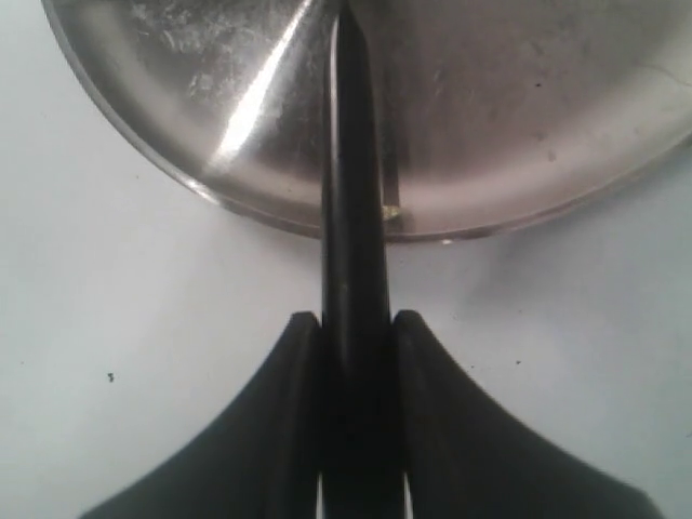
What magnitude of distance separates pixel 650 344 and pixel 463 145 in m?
0.081

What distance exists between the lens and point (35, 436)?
0.654 ft

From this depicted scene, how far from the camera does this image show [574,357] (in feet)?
0.531

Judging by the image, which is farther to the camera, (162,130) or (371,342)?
(162,130)

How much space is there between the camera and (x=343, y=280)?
0.361 ft

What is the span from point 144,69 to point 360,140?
0.351 ft

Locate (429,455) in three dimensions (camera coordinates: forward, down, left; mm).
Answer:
(69, 28, -11)

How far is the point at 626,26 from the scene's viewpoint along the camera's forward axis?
162 millimetres

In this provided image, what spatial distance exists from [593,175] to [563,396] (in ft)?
0.220

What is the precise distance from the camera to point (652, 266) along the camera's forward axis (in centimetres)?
15.9

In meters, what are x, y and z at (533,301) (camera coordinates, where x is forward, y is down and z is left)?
(0.165, 0.020, -0.058)

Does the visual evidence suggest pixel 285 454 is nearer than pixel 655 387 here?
Yes

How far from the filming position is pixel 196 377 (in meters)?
0.187

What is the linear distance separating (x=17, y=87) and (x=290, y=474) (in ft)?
0.671

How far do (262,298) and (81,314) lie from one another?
7.0cm

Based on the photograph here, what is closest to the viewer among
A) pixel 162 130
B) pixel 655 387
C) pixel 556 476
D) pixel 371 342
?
pixel 556 476

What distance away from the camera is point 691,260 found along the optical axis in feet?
0.516

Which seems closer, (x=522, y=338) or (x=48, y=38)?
(x=522, y=338)

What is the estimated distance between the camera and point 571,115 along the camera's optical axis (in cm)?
16.5

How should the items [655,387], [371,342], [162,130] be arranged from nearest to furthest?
[371,342], [655,387], [162,130]

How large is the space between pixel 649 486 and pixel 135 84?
8.19 inches

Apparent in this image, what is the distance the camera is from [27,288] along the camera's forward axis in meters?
0.203

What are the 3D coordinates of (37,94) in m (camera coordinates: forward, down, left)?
(0.207, -0.055, 0.118)
